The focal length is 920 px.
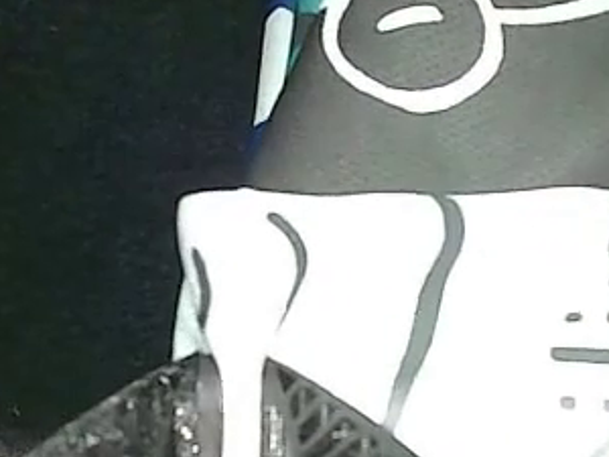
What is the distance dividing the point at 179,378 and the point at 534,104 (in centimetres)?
7.0

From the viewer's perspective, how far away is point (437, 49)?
0.488ft

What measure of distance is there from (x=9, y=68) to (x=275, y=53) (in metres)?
0.056

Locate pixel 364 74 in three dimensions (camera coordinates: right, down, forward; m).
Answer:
(0.010, -0.025, 0.148)

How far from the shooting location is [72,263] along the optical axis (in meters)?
0.193

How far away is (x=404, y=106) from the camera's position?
0.148 meters

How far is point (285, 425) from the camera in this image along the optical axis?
121mm

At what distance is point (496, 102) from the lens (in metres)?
0.149

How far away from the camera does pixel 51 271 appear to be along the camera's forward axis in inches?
7.60

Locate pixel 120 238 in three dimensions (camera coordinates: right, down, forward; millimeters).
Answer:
(-39, 2, 194)

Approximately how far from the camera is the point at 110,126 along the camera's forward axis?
0.192 m

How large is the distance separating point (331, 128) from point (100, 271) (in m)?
0.071

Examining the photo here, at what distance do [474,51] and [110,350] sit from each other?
9.9 cm

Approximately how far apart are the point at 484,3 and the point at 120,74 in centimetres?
7.9

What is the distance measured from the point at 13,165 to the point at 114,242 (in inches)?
1.05

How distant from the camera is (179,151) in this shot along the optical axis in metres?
0.194

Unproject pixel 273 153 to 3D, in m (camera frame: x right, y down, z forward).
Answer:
(-0.005, -0.012, 0.148)

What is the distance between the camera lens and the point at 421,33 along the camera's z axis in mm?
149
